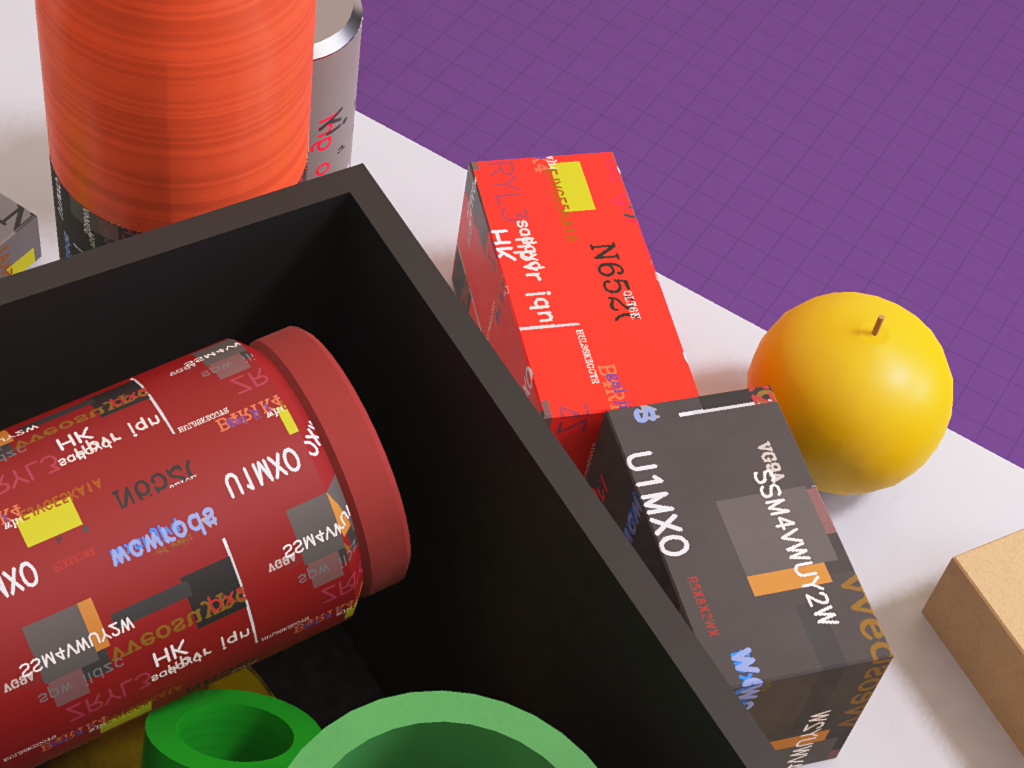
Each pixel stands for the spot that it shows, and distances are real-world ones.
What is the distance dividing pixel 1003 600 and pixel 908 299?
3.942 ft

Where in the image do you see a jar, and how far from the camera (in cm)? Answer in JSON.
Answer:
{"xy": [183, 535], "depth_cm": 47.1}

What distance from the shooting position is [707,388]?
0.804 meters

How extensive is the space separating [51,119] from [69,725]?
8.65 inches

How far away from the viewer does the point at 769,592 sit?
2.129ft

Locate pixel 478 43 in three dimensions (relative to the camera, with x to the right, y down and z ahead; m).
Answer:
(-0.037, -0.372, 2.031)

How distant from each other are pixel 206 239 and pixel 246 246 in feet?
0.050

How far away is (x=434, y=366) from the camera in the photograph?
1.755 ft

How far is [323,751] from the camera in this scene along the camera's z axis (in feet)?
1.471

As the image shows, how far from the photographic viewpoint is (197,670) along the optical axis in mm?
488

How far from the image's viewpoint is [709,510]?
2.190 feet

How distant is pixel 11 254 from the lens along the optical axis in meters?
0.781

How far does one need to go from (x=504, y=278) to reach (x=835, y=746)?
0.717ft

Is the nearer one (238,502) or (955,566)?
(238,502)

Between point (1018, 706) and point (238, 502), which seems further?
point (1018, 706)

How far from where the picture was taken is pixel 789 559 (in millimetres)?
659

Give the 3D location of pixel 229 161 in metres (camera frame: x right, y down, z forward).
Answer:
(-0.090, -0.071, 0.594)
